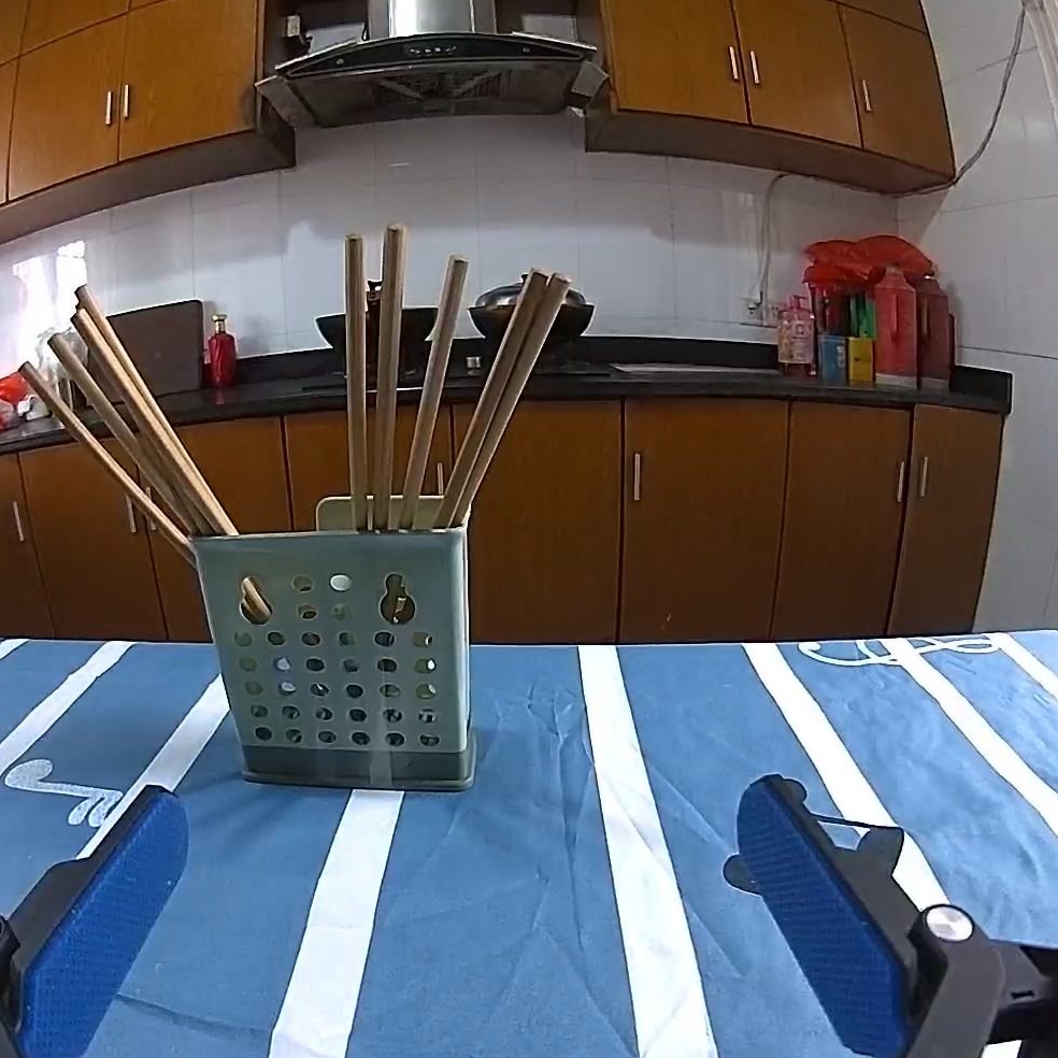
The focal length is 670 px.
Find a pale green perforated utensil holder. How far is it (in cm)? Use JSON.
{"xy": [348, 686], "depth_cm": 32.3}
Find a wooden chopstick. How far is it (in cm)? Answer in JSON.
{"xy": [409, 487], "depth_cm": 27.5}
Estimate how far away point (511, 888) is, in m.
0.270
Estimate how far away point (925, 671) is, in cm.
42.1
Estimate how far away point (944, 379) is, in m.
1.512
